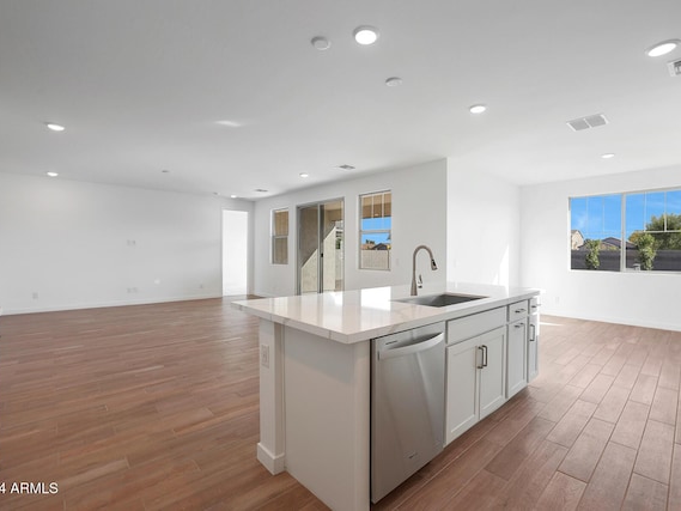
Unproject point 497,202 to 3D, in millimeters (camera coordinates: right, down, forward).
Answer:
(2855, -955, 6458)

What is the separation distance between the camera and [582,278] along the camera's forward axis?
249 inches

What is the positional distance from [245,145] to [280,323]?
3.34m

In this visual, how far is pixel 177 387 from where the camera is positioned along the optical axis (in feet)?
10.9

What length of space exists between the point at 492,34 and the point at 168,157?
183 inches

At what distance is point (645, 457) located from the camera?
217 cm

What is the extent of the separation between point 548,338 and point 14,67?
20.8 ft

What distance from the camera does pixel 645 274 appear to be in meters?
5.59

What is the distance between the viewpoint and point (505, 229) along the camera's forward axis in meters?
6.72

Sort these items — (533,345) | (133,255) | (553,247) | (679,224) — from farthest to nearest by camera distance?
(133,255), (553,247), (679,224), (533,345)

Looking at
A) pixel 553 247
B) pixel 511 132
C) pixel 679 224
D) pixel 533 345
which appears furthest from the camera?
pixel 553 247

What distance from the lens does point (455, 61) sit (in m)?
2.62

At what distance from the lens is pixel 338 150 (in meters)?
4.88

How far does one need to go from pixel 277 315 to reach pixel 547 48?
2512mm

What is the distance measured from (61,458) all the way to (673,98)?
540 centimetres

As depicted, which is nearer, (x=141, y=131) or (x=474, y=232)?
(x=141, y=131)

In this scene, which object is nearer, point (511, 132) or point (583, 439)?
point (583, 439)

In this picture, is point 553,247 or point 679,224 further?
point 553,247

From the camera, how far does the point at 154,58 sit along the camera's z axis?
2695mm

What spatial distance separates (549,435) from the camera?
2.44m

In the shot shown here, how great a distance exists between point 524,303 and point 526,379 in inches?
26.1

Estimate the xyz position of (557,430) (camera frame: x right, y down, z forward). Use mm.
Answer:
(1537, 1238, 2501)

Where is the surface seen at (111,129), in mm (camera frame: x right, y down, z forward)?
(-2583, -1424, 4220)
